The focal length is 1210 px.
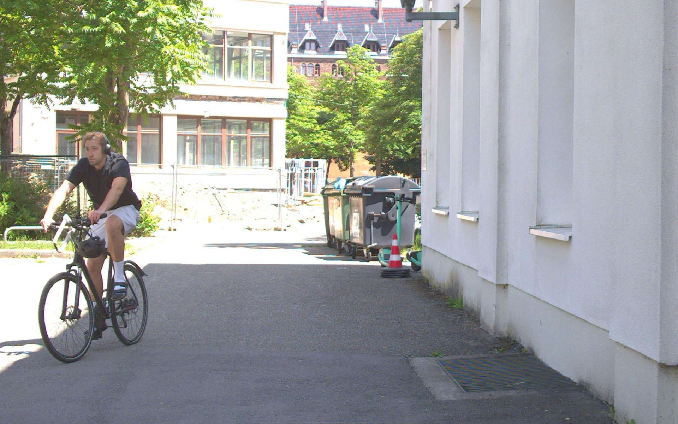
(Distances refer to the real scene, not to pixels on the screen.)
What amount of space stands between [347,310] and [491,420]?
5.92 m

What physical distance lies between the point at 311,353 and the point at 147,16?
54.8 feet

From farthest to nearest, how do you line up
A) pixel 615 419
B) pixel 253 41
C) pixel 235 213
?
1. pixel 253 41
2. pixel 235 213
3. pixel 615 419

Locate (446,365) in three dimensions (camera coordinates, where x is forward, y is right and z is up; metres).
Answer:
(9.49, 0.86, -1.23)

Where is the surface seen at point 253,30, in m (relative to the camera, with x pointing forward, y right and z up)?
(58.87, -4.04, 8.58)

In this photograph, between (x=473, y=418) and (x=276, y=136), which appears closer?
(x=473, y=418)

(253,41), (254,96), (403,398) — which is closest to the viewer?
(403,398)

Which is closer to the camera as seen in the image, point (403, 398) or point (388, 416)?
point (388, 416)

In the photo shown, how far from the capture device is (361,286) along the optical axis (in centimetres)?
1592

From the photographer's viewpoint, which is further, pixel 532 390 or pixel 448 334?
pixel 448 334

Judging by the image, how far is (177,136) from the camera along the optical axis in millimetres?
57021

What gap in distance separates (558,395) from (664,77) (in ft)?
8.80

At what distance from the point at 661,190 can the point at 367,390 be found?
2939 millimetres

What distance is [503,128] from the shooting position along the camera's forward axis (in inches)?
425

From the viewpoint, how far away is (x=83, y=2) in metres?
31.5

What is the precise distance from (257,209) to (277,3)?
1592 cm

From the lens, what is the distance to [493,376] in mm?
8910

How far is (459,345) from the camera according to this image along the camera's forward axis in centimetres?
1047

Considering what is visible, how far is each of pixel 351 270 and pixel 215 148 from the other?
165 feet

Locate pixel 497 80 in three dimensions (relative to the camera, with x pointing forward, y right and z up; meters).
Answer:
(11.15, 1.48, 1.17)

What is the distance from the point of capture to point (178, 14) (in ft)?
89.9

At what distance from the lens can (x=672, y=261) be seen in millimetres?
6111

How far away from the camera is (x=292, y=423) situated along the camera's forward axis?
7355 millimetres
